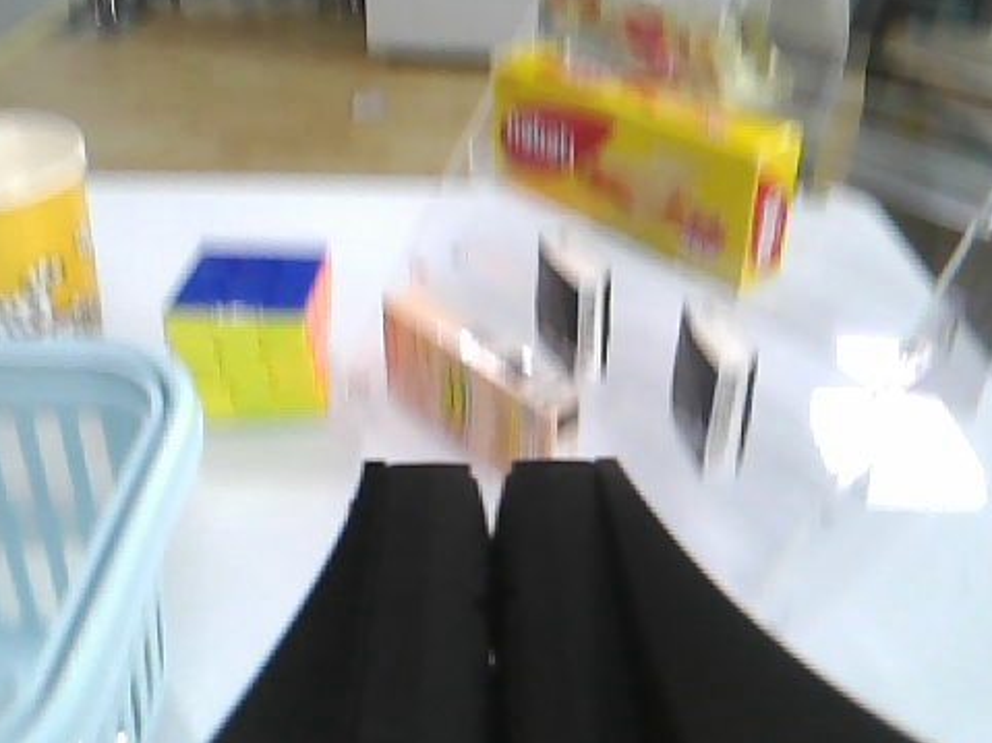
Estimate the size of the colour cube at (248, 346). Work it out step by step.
Real span: about 10.7 cm
Endpoints: (247, 252), (250, 416)
Span in the image = sqrt((250 - 247)^2 + (416 - 252)^2) = 164 px
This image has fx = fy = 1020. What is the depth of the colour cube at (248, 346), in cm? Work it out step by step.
Distance from the camera = focal length * real span / span in the image = 1020 * 10.7 / 164 = 66.5 cm
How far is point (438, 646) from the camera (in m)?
0.084
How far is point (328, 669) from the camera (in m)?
0.081
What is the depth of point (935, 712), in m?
0.498
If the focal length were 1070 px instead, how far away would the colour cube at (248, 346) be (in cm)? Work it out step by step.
Distance from the camera = focal length * real span / span in the image = 1070 * 10.7 / 164 = 69.8 cm
